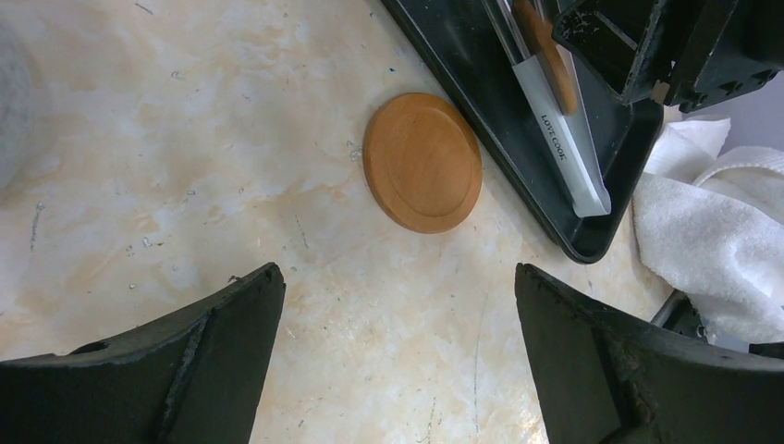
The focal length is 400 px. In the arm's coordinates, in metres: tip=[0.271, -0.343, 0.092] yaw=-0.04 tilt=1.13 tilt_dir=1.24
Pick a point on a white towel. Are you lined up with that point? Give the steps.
White towel: pixel (709, 199)
Where the gripper would land if lowered vertically: (322, 279)
Offset right in the image ≈ 0.358 m
Offset up in the image ≈ 0.080 m
Image right, in the arm's axes = (cos(yaw), sin(yaw)) = (cos(-0.04), sin(-0.04)) = (0.999, -0.040)
Image up, in the arm's axes = (-sin(yaw), cos(yaw)) = (0.040, 0.999)
Move = offset right × image right + offset up × image up = 0.358 × (0.999, -0.040) + 0.080 × (0.040, 0.999) = (0.361, 0.066) m
New position = tip + move = (0.271, -0.343) + (0.361, 0.066) = (0.632, -0.277) m
Distance to move = √(0.361² + 0.066²) = 0.367 m
Lined up (within 0.02 m)? 0.367 ≥ 0.02, so no
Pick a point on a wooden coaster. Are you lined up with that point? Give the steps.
Wooden coaster: pixel (420, 150)
Where the gripper would land if lowered vertically: (322, 279)
Offset right in the image ≈ 0.058 m
Offset up in the image ≈ 0.081 m
Image right, in the arm's axes = (cos(yaw), sin(yaw)) = (cos(-0.04), sin(-0.04)) = (0.999, -0.040)
Image up, in the arm's axes = (-sin(yaw), cos(yaw)) = (0.040, 0.999)
Move = offset right × image right + offset up × image up = 0.058 × (0.999, -0.040) + 0.081 × (0.040, 0.999) = (0.061, 0.079) m
New position = tip + move = (0.271, -0.343) + (0.061, 0.079) = (0.332, -0.264) m
Distance to move = √(0.061² + 0.079²) = 0.100 m
Lined up (within 0.02 m)? 0.100 ≥ 0.02, so no
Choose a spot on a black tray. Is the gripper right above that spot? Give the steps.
Black tray: pixel (447, 28)
Where the gripper would land if lowered vertically: (322, 279)
Offset right in the image ≈ 0.082 m
Offset up in the image ≈ 0.176 m
Image right, in the arm's axes = (cos(yaw), sin(yaw)) = (cos(-0.04), sin(-0.04)) = (0.999, -0.040)
Image up, in the arm's axes = (-sin(yaw), cos(yaw)) = (0.040, 0.999)
Move = offset right × image right + offset up × image up = 0.082 × (0.999, -0.040) + 0.176 × (0.040, 0.999) = (0.089, 0.173) m
New position = tip + move = (0.271, -0.343) + (0.089, 0.173) = (0.360, -0.170) m
Distance to move = √(0.089² + 0.173²) = 0.195 m
Lined up (within 0.02 m)? 0.195 ≥ 0.02, so no
